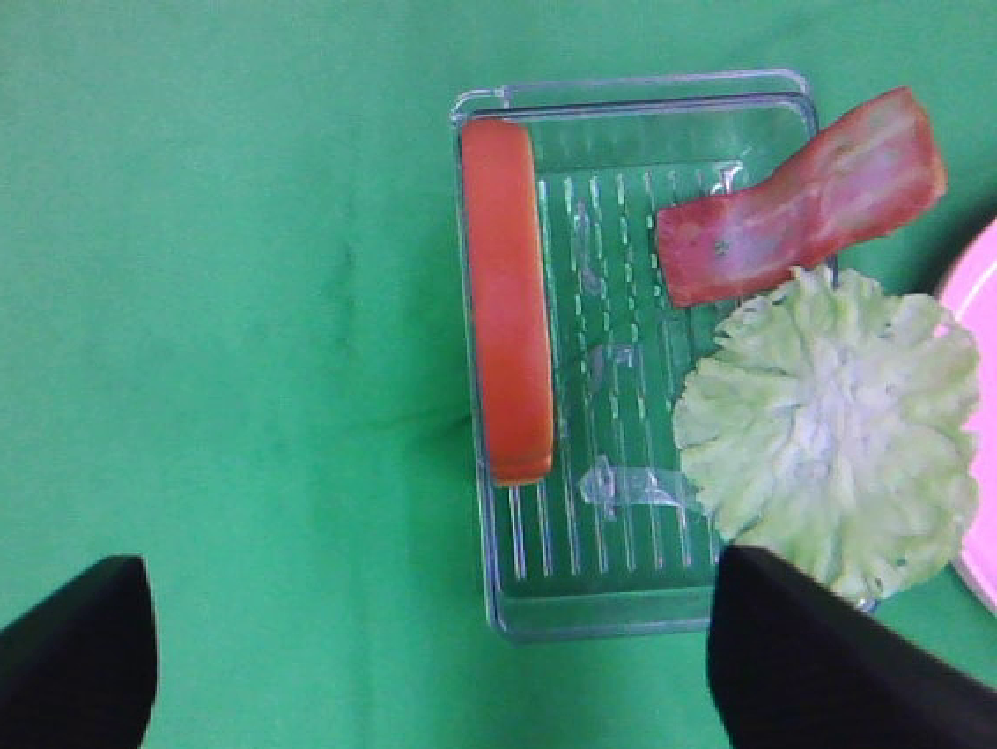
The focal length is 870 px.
How far to the left or right of where the gripper is pointing is the pale green lettuce leaf, in millimetres?
Answer: Probably 145 millimetres to the right.
What depth would a depth sensor at the camera report for the reddish bacon strip, in millimetres?
Answer: About 321 millimetres from the camera.
In the hand cam, gripper up or down to aim squarely at the reddish bacon strip?
Answer: The answer is up.
Measured only along the gripper's pointing direction, how far away from the fingertips is the pale green lettuce leaf, in millimetres?
Answer: The pale green lettuce leaf is 182 millimetres ahead.
How far to the side of the end effector does the reddish bacon strip lie, in millimetres?
Answer: 140 millimetres to the right or so.
